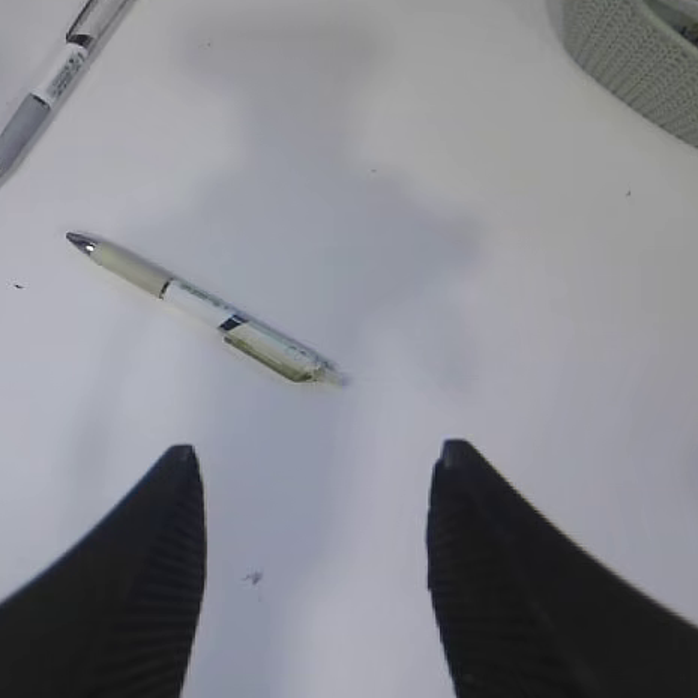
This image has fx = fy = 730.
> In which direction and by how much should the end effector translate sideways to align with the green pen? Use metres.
Looks like 0.049 m left.
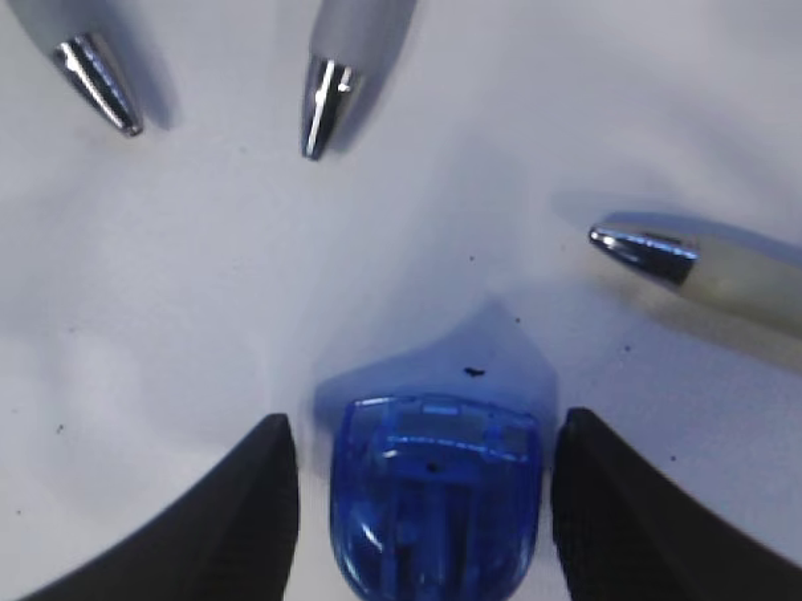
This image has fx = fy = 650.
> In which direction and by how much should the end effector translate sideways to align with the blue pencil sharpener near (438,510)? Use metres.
Looks like 0.003 m right.
